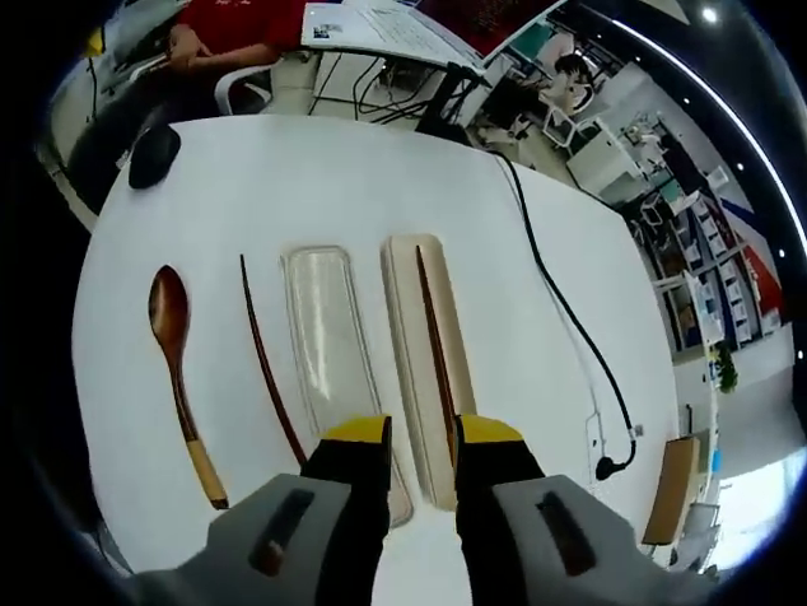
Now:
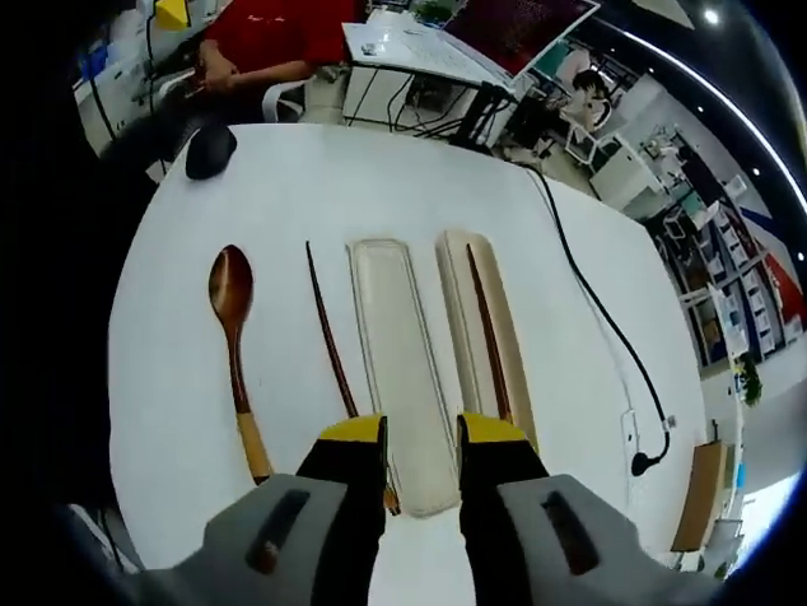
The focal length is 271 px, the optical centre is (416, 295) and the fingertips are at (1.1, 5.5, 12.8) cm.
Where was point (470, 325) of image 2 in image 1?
[414, 332]
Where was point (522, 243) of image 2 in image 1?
[482, 238]
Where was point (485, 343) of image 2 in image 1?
[430, 350]
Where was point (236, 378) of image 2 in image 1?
[180, 404]
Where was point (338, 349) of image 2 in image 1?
[272, 369]
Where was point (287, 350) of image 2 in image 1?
[223, 373]
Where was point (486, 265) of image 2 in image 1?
[436, 267]
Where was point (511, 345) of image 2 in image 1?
[457, 352]
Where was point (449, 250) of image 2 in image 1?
[393, 256]
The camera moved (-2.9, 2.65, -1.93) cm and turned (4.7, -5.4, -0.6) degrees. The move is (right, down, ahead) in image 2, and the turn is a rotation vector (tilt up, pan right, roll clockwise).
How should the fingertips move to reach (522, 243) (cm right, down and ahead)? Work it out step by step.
In image 1: (482, 238)
Lens distortion: too large to triangulate
Estimated depth ≈ 32.5 cm
Right of the camera ≈ 13.6 cm
Down from the camera ≈ -6.7 cm
Offset = (right, down, depth) − fingertips = (13.6, -6.7, 32.5) − (1.1, 5.5, 12.8) = (12.5, -12.2, 19.7) cm
Between the fingers? no
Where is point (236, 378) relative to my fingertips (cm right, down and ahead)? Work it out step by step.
In image 1: (180, 404)
Lens distortion: too large to triangulate
Estimated depth ≈ 15.0 cm
Right of the camera ≈ -12.5 cm
Down from the camera ≈ 5.7 cm
Offset = (right, down, depth) − fingertips = (-12.5, 5.7, 15.0) − (1.1, 5.5, 12.8) = (-13.6, 0.2, 2.2) cm
Between the fingers? no
